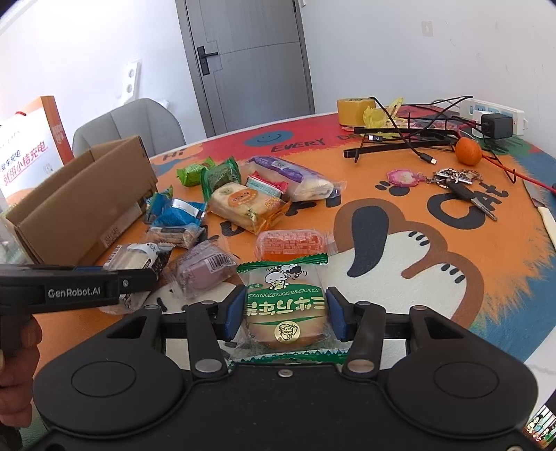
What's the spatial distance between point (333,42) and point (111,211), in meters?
1.506 meters
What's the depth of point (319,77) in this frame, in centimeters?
161.0 centimeters
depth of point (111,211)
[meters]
0.259 meters
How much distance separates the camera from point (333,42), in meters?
1.207 meters
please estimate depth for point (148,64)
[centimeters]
142.4 centimeters
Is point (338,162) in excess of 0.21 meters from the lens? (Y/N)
Y
